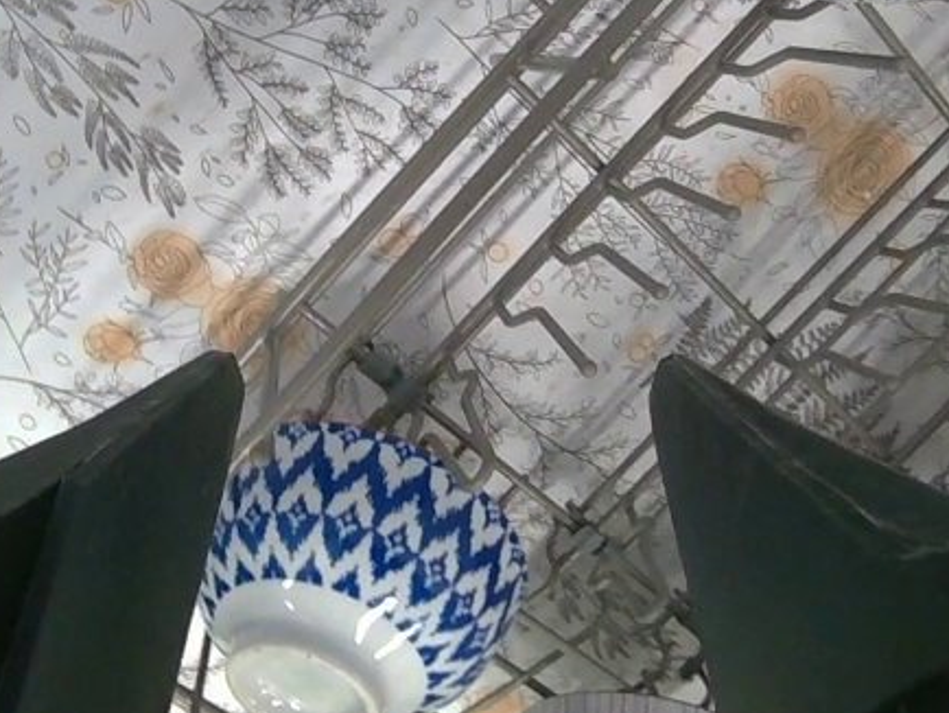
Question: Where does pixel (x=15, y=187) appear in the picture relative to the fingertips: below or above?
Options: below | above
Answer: above

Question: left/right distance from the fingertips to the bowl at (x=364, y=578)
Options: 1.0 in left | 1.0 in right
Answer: 1.0 in left

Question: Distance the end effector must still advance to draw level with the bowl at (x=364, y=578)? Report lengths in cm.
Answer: 0.6 cm

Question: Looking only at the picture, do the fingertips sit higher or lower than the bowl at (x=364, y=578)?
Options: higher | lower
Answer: higher

